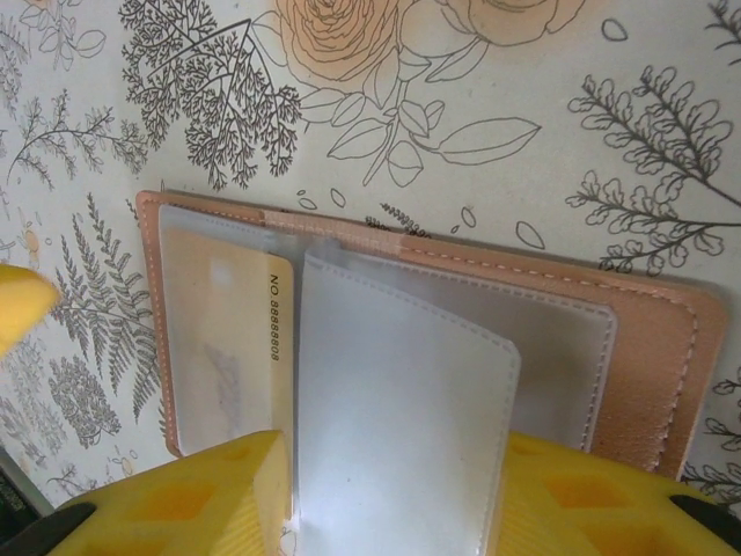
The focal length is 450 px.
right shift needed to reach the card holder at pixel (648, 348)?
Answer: Yep.
